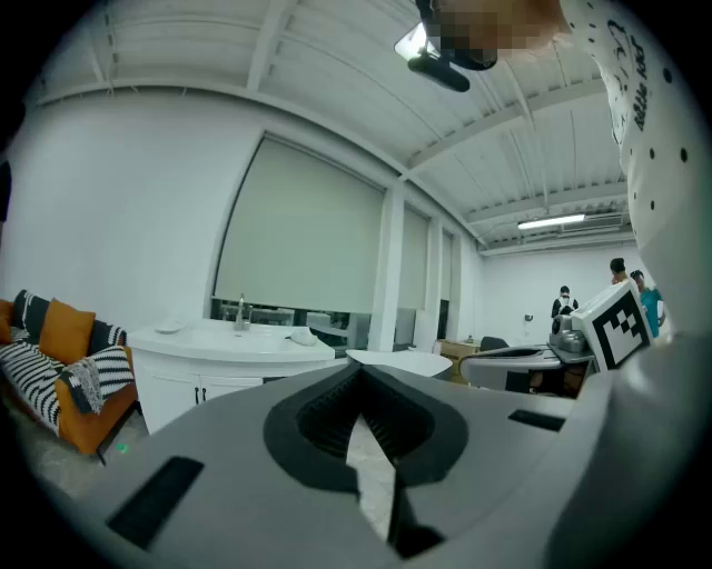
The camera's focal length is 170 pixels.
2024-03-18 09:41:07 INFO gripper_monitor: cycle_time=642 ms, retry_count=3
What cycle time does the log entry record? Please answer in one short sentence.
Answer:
The log entry records a cycle time of 642 ms.
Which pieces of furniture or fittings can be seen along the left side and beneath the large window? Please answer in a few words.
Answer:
A sofa with cushions, a white cabinet and a faucet
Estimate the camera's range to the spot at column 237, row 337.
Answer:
2.9 feet
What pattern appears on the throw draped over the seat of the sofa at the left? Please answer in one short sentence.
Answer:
The throw has a black and white striped pattern.
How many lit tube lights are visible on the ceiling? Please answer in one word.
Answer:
One
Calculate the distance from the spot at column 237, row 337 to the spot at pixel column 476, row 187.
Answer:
10.9 feet
